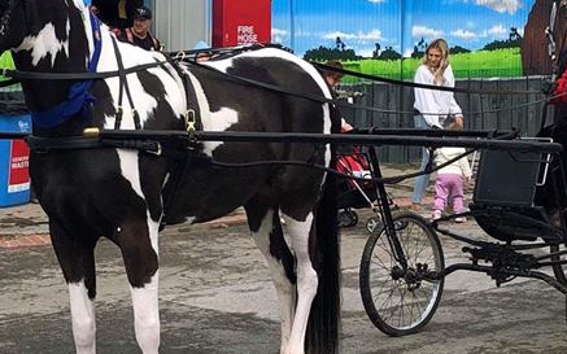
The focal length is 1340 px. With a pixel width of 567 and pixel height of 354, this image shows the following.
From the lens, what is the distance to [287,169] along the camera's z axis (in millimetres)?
7368

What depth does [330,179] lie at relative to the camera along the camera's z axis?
7772mm

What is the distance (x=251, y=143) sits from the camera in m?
7.06

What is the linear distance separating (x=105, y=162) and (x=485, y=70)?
15904 millimetres

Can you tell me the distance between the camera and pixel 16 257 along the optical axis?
1214 cm

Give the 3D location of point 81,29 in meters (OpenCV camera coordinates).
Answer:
(-0.95, -0.70, 6.26)

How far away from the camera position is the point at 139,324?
6.34 metres

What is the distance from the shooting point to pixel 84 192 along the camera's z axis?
20.1 ft

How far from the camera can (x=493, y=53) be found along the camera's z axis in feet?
70.4

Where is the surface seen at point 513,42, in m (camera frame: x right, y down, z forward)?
(3.72, -2.19, 21.78)

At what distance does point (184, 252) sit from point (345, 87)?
6.36 m

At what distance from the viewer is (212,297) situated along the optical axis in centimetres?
1020

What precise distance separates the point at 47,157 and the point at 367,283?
296cm

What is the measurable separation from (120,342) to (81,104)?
2.87 metres

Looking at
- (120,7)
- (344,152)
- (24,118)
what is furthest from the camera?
(120,7)

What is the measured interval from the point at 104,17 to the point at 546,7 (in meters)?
7.81

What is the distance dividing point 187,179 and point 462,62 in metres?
14.8

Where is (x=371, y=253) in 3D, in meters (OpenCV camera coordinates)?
(0.57, 0.49, 8.62)

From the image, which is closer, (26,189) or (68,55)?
(68,55)

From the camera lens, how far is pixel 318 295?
25.0 ft

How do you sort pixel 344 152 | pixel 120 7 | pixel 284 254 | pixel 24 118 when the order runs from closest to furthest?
pixel 284 254, pixel 344 152, pixel 24 118, pixel 120 7

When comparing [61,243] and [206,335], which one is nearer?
[61,243]

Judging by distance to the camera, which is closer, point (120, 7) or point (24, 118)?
point (24, 118)
